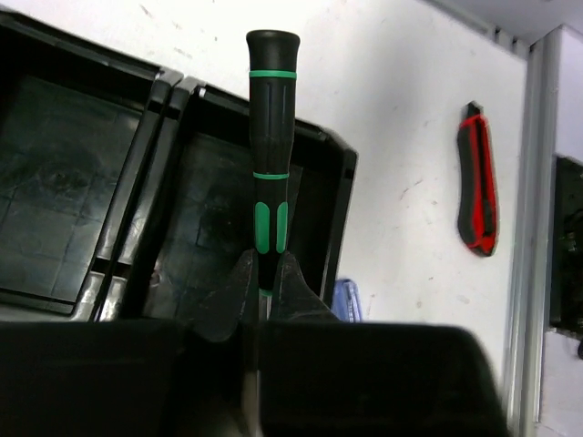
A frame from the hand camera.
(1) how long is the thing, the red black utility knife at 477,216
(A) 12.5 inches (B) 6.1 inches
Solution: (B)
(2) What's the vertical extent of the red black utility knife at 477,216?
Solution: 0.8 inches
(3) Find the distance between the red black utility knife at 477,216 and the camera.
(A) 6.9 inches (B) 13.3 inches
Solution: (B)
